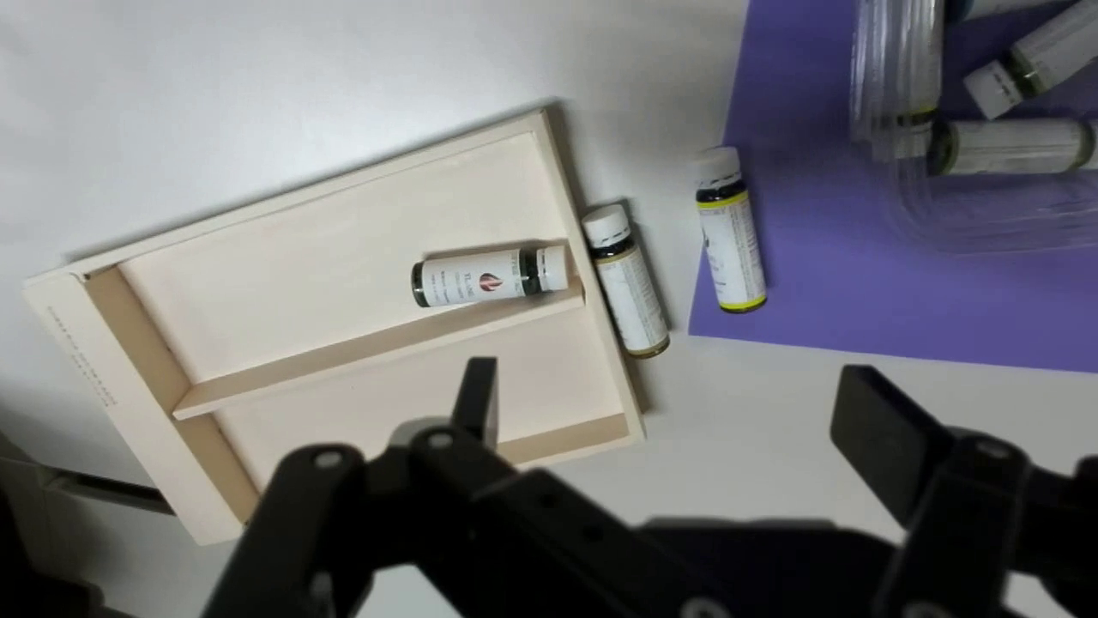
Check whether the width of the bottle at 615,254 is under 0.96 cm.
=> No.
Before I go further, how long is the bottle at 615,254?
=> 8.1 cm.
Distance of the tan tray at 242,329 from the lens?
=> 35.4 cm.
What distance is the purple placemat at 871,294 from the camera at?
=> 32.7 cm.
